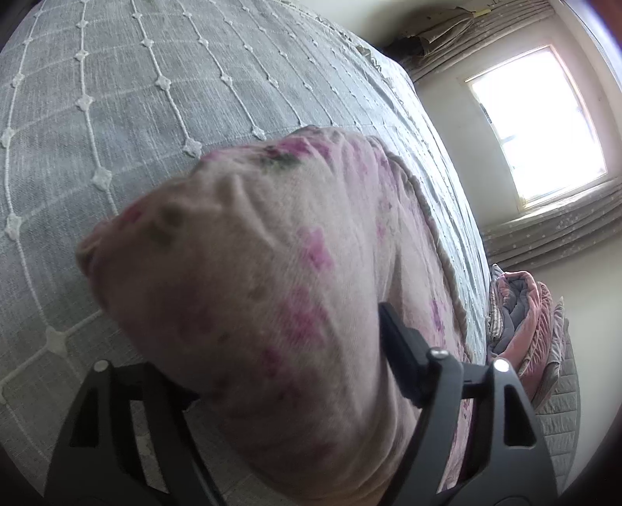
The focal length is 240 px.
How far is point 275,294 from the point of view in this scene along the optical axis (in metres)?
0.07

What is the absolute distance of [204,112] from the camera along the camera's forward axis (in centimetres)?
16.4

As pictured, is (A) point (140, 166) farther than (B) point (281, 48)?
No

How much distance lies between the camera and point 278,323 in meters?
0.06

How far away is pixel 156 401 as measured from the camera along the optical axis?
4.7 centimetres

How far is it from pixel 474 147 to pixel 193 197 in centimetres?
259.0

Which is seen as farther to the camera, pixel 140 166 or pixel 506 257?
pixel 506 257

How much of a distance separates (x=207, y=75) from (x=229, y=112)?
5.3 cm

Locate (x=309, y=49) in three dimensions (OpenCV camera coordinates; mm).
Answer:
(16, -368, 336)

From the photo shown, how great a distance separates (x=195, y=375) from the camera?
0.06 m

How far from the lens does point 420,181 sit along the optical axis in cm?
49.8

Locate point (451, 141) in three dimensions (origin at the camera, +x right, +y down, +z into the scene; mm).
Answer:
(1490, -1028, 1867)

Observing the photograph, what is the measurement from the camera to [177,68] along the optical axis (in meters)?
0.15

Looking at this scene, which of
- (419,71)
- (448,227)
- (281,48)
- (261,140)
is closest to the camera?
(261,140)

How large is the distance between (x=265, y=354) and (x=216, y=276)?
0.03 metres

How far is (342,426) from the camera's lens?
0.06m

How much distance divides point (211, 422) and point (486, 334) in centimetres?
117.5

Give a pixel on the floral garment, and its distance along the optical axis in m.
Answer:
(280, 273), 0.068 m

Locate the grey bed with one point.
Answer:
[117, 97]
